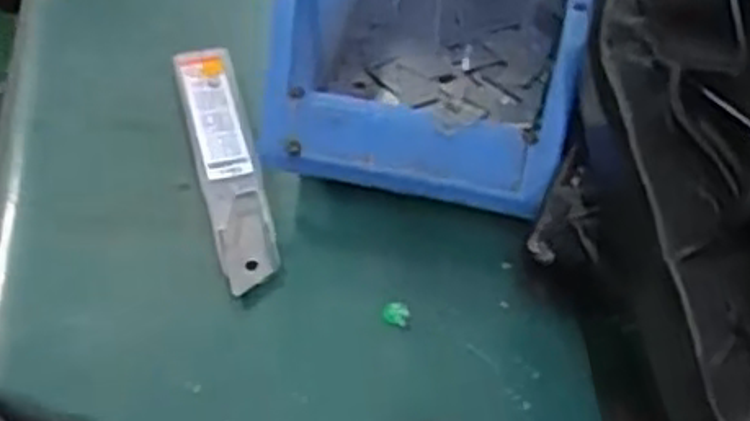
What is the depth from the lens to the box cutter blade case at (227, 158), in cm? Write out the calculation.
Edge pixels: (199, 51), (258, 288)
Physical span across the line of sight: about 10.3 cm
Span in pixels = sqrt((258 - 199)^2 + (288 - 51)^2) = 244 px
Focal length: about 970 px
Distance from the camera = focal length * physical span / span in pixels = 970 * 10.3 / 244 = 40.9 cm
